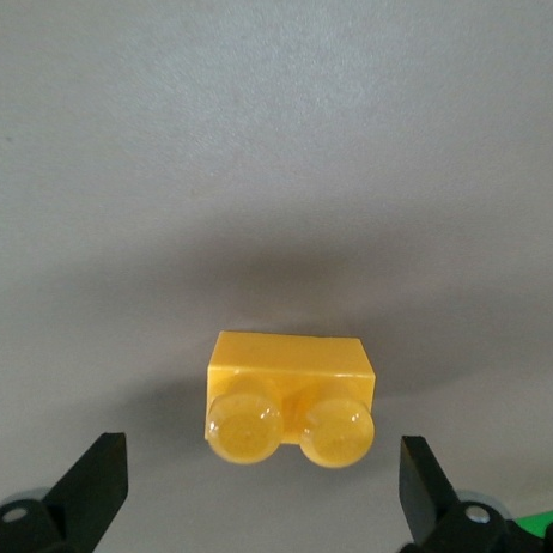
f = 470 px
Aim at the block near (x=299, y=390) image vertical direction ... Up.
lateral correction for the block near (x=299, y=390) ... Right 12 mm.
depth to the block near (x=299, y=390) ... 169 mm.
